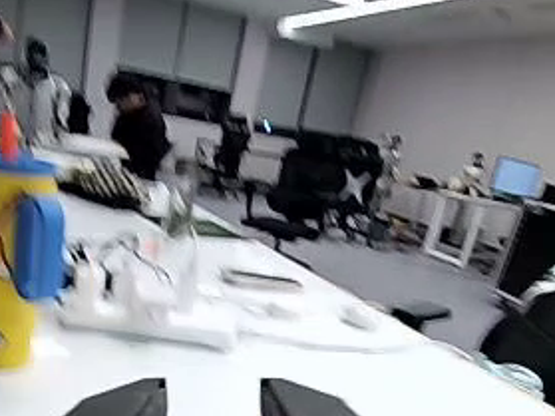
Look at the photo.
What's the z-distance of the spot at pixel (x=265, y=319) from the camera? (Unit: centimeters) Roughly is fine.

~90 centimeters

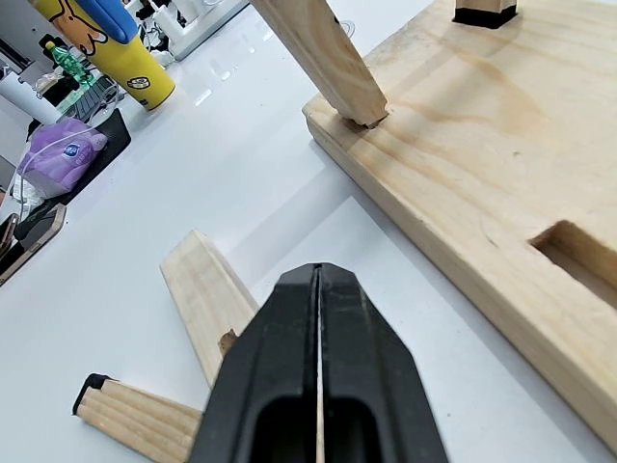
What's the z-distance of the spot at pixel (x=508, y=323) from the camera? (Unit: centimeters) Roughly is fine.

~10 centimeters

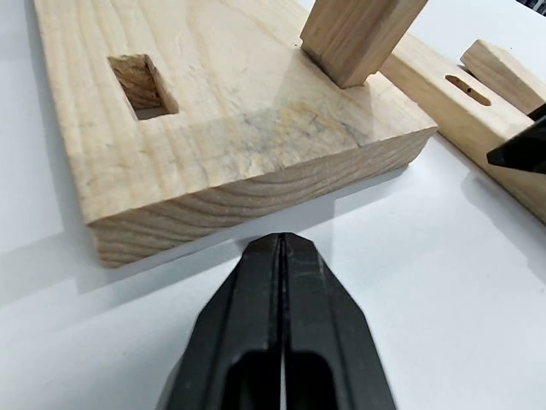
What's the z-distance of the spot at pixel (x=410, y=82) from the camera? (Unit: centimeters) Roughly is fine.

~16 centimeters

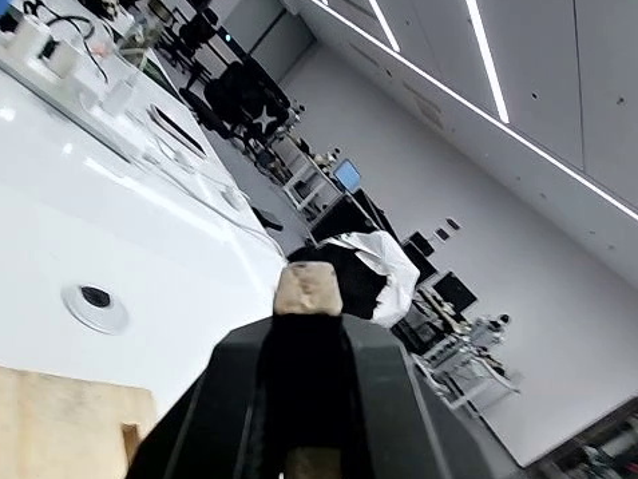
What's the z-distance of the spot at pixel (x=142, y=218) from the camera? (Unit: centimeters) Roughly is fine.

~55 centimeters

